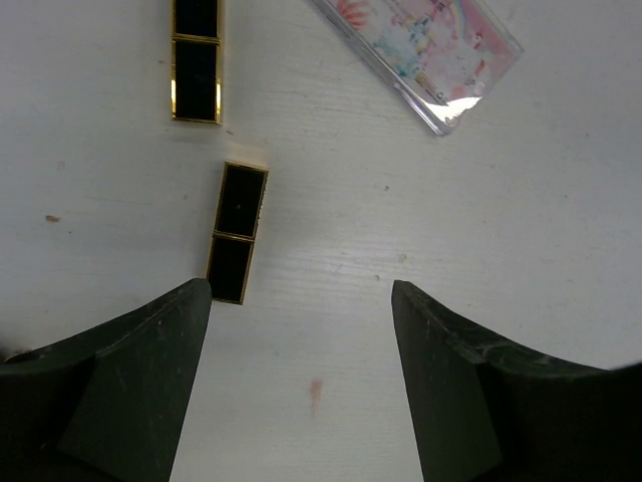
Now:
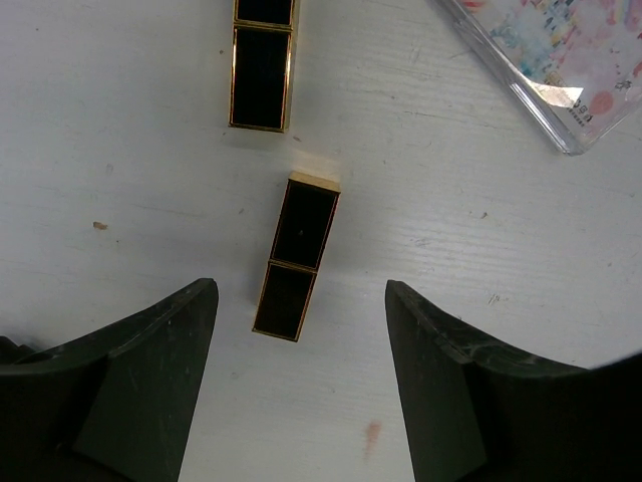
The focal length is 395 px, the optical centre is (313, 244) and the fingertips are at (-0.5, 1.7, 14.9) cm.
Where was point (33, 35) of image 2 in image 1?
out of view
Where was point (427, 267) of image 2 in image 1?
[346, 235]
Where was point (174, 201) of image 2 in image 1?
[123, 191]
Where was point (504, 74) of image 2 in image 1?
[387, 76]
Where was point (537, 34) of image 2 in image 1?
[405, 45]
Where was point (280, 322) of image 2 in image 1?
[226, 288]
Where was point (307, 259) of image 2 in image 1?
[245, 230]
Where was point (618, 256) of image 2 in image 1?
[489, 215]
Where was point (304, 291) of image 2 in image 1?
[244, 258]
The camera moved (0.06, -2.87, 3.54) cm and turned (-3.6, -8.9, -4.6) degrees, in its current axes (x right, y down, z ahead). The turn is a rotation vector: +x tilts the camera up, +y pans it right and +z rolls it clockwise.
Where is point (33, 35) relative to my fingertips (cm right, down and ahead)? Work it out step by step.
Match in image 1: out of view, so can't triangulate
Estimated depth: about 16.8 cm
Right of the camera: about -12.1 cm
Down from the camera: about -9.0 cm
From the fingertips = (right, down, depth) - fingertips = (-12.1, -9.0, 16.8) - (-0.5, 1.7, 14.9) = (-11.6, -10.7, 1.9) cm
Between the fingers? no
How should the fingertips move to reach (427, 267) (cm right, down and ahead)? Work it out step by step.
Match in image 1: (346, 235)
Lens distortion: small
Without the rotation = (346, 235) rotated by (3.6, 8.9, 4.6) degrees = (411, 215)
Parallax in y = 215 - 267 = -52 px
Pixels from centre = 215 - 244 = -29 px
Depth = (focal length * move down - pixels from centre * move ahead) / parallax = (395 * (-2.87) - (-29) * 3.54) / (-52) = (-1133.65 - (-102.66)) / (-52) = -1030.99 / (-52) = 19.8 cm
Right of the camera = (x - centre x) * depth / focal length = (427 - 313) * 19.8 / 395 = 5.7 cm
Down from the camera = (y - centre y) * depth / focal length = (267 - 244) * 19.8 / 395 = 1.2 cm
From the fingertips = (right, down, depth) - fingertips = (5.7, 1.2, 19.8) - (-0.5, 1.7, 14.9) = (6.2, -0.5, 4.9) cm
Between the fingers? no
